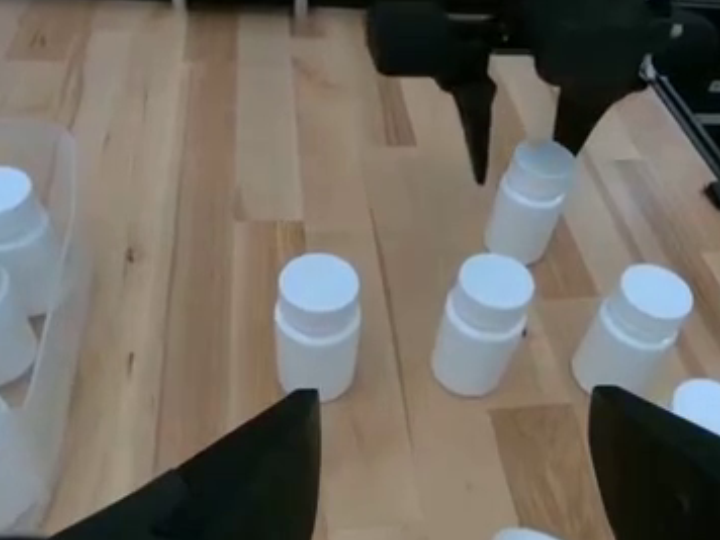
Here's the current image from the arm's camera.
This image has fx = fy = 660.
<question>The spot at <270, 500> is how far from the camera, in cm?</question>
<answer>Estimated at 7.6 centimeters.</answer>
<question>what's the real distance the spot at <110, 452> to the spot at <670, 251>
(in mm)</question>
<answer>361 millimeters</answer>
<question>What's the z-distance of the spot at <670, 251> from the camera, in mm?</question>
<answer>430 millimeters.</answer>
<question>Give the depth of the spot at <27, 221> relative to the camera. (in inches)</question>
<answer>I'd say 12.6 inches.</answer>
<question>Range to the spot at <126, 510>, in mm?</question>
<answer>Roughly 65 millimeters.</answer>
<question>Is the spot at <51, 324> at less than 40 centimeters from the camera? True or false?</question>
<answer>True</answer>
